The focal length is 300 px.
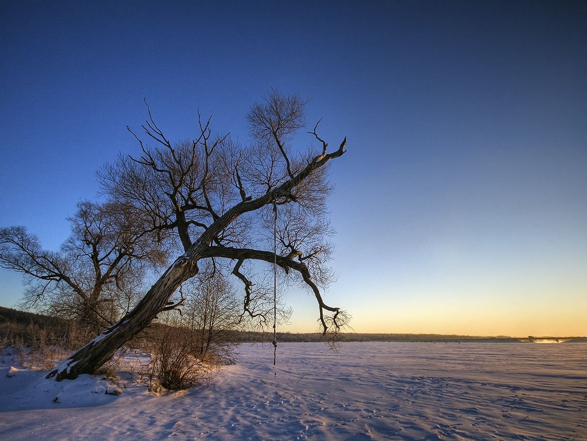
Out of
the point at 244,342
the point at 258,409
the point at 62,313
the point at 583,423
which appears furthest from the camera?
the point at 244,342

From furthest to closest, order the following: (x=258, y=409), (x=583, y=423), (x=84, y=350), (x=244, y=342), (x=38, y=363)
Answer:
(x=244, y=342) → (x=38, y=363) → (x=84, y=350) → (x=258, y=409) → (x=583, y=423)

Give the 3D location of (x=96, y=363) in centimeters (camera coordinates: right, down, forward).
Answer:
(-482, 350, 748)

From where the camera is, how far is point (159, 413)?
5.77 meters

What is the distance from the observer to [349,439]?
4258mm

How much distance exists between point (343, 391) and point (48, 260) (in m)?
15.6

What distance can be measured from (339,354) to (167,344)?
652 inches

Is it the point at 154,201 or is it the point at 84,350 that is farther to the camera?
the point at 154,201

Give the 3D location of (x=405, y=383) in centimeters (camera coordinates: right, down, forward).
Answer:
(319, 461, 854)

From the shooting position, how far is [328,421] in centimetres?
505

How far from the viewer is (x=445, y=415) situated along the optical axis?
5163mm

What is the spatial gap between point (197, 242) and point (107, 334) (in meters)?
3.12

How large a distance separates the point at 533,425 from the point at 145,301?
8167mm

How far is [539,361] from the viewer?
13453 mm

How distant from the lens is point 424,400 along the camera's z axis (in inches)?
249

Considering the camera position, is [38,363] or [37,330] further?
[37,330]

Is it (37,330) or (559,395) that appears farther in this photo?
(37,330)

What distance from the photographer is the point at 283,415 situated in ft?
18.3

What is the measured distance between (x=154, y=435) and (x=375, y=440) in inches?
129

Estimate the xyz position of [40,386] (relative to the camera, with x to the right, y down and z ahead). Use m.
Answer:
(-5.70, 3.74, 6.90)

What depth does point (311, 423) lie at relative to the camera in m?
5.02

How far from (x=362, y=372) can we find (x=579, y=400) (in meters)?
6.45

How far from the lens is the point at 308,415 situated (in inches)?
216
